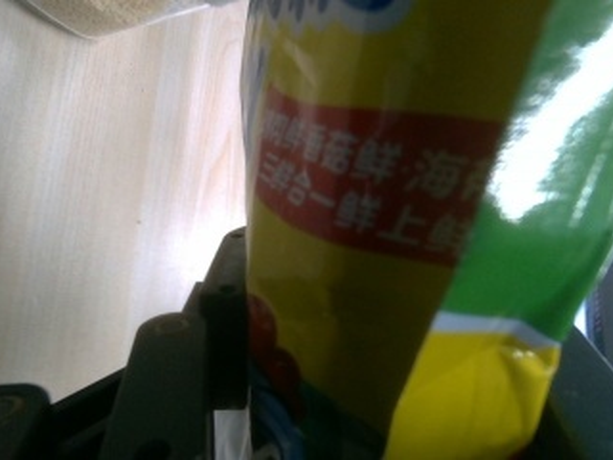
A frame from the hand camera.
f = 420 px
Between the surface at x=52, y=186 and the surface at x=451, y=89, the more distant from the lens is the surface at x=52, y=186.
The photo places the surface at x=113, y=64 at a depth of 193 millimeters.
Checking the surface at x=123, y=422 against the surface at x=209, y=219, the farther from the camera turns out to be the surface at x=209, y=219.
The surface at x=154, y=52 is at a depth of 218 millimeters.
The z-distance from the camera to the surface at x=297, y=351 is 62 millimeters.
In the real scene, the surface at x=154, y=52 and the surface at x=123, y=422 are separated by 210 millimeters, point to point.
